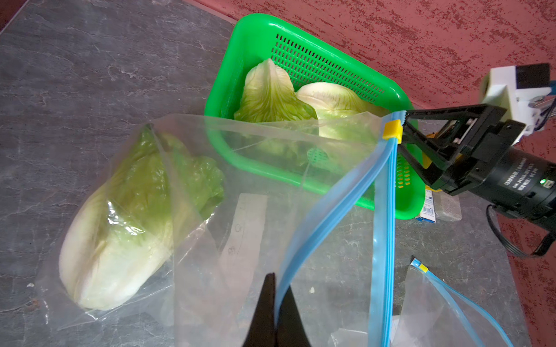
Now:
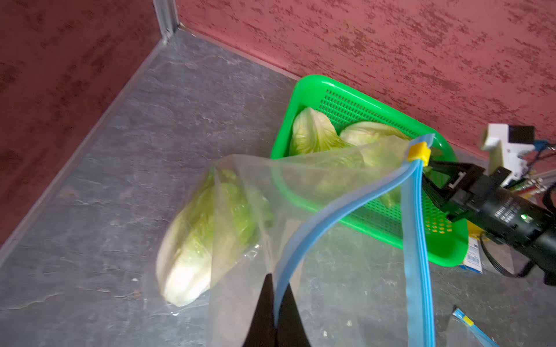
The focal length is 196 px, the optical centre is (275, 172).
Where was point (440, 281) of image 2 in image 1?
[399, 235]
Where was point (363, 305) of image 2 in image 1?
[326, 269]
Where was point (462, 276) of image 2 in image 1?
[418, 227]
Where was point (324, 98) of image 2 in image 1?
[275, 46]
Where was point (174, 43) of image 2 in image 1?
out of view
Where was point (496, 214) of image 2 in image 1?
moved
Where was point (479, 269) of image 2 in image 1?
[433, 219]
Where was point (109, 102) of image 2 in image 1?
out of view
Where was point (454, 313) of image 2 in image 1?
[412, 263]
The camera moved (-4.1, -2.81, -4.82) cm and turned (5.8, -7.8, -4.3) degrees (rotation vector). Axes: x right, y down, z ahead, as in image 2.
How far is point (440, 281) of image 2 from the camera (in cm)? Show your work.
Same point in image 1: (399, 235)
Lens distortion: small, but non-square pixels can throw off triangulation
Depth by eye ≈ 41.2 cm
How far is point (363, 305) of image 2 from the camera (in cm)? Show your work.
Same point in image 1: (326, 269)
Lens distortion: small, but non-square pixels can throw off triangulation
Depth by eye ≈ 35.4 cm
